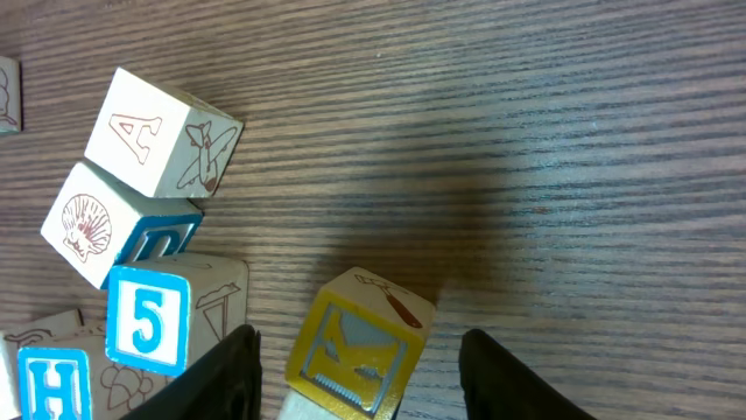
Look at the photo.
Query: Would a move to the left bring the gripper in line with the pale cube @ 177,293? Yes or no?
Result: Yes
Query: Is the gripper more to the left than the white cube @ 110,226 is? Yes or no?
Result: No
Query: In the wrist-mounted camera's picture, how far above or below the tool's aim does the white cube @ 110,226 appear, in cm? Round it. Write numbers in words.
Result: Two centimetres up
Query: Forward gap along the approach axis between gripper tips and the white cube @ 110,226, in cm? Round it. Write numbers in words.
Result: Three centimetres
